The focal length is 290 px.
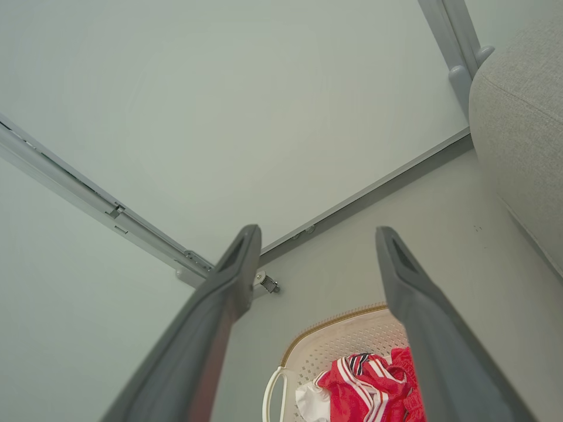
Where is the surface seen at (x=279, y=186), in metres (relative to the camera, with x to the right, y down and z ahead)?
(-0.004, -0.072, 0.859)

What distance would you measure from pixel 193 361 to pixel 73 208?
0.888 m

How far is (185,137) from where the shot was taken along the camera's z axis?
2.594 ft

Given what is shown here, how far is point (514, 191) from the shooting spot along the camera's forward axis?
0.349 m

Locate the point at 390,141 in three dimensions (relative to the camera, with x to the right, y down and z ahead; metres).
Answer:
(0.292, -0.185, 0.740)

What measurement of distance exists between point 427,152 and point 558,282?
43.6 cm

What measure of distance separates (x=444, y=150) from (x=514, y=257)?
42.2cm

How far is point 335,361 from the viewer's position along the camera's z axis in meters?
0.524

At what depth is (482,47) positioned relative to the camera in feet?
1.910

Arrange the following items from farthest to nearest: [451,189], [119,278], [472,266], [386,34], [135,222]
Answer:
[135,222], [119,278], [451,189], [386,34], [472,266]

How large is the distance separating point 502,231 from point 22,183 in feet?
3.563

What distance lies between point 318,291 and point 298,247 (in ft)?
0.800

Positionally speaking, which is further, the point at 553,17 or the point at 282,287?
the point at 282,287

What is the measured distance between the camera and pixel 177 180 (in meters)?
0.874

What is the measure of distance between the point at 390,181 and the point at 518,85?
60.2cm

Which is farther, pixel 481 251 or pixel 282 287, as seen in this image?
pixel 282 287

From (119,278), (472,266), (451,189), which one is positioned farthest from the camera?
(119,278)

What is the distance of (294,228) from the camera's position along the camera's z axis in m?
0.954

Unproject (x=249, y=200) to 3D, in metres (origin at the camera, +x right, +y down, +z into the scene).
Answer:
(-0.096, -0.033, 0.899)

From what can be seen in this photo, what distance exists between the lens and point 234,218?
0.948 m

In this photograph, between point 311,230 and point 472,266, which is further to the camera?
point 311,230

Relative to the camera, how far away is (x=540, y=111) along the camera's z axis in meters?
0.264

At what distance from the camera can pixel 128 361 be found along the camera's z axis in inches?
27.75
